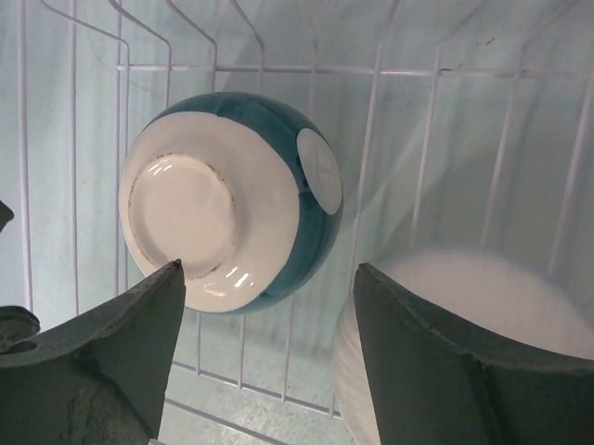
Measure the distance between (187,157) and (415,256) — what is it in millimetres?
108

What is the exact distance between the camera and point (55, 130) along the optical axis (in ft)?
0.988

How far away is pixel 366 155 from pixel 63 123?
234mm

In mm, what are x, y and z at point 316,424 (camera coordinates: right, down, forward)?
(12, 132, 262)

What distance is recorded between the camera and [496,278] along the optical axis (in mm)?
159

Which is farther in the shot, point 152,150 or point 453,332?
point 152,150

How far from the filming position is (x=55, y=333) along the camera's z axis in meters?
0.079

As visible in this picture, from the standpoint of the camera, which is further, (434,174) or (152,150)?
(434,174)

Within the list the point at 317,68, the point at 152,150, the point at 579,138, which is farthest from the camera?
the point at 317,68

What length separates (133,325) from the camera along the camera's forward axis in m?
0.090

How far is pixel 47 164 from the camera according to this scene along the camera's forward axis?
1.013 feet

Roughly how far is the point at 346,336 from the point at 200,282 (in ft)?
0.226

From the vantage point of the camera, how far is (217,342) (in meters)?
0.279

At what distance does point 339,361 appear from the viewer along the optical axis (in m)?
0.182

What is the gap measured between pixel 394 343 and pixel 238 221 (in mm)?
79

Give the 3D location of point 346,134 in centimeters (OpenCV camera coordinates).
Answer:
(2.8, -5.0, 23.0)

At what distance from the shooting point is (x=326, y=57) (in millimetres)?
227

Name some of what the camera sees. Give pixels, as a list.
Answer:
- white bowl (479, 315)
